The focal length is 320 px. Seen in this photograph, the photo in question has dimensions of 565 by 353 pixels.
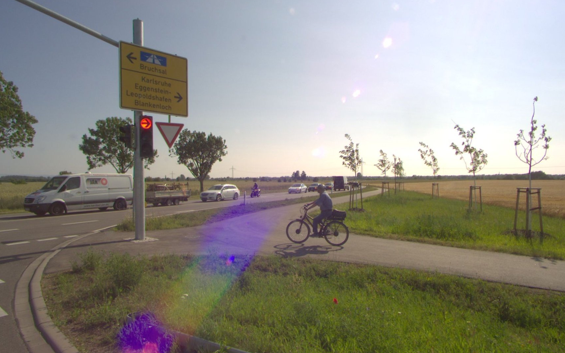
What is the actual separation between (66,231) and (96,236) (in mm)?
1749

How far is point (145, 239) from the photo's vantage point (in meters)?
9.30

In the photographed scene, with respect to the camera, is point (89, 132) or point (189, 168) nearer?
point (89, 132)

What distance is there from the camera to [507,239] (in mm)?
11417

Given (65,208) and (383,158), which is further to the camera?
(383,158)

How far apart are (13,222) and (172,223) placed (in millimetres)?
7223

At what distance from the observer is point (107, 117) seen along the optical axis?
3757 cm

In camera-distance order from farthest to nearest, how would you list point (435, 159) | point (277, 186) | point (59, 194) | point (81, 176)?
point (277, 186) → point (435, 159) → point (81, 176) → point (59, 194)

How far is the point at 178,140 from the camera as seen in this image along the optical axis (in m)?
10.1

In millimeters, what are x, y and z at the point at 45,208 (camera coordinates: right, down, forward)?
(-12470, 1621, 16563)

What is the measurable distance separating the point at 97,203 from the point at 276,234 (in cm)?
1341

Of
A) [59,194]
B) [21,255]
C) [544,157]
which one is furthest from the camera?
[59,194]

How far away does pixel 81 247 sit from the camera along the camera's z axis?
7718mm

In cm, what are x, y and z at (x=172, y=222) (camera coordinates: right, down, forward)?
(-433, 176, 1256)

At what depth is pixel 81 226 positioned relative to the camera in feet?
39.0

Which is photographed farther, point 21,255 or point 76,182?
point 76,182

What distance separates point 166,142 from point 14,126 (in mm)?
29129

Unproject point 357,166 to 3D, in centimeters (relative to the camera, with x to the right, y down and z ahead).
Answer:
(492, -59, 2152)

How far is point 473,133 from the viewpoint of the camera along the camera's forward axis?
71.1 ft

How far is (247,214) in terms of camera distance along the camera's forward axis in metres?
18.5

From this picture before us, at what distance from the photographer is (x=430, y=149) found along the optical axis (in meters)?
36.3

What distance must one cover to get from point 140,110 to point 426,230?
32.8 ft

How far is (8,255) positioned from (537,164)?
1670cm
